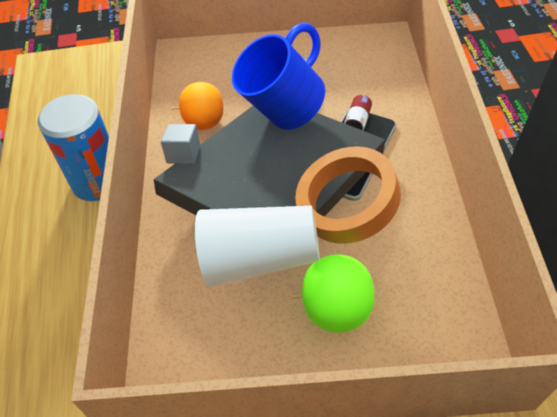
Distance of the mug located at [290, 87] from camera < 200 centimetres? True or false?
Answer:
true
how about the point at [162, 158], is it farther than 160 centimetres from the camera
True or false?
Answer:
false
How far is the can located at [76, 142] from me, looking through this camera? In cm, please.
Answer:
64.0 centimetres
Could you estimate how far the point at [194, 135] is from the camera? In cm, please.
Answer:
67.2 centimetres
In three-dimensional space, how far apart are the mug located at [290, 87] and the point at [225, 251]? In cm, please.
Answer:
23.0 centimetres
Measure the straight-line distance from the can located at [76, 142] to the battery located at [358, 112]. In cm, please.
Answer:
33.9 centimetres
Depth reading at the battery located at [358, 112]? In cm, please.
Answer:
74.3 centimetres
